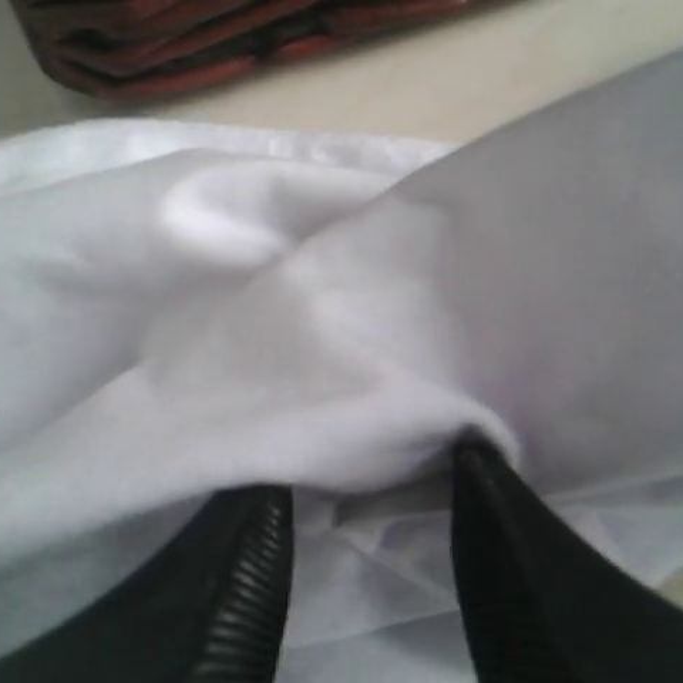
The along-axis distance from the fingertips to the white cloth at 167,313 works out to 4.3 centimeters.
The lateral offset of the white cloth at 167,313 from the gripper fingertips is 4.5 centimeters to the left.
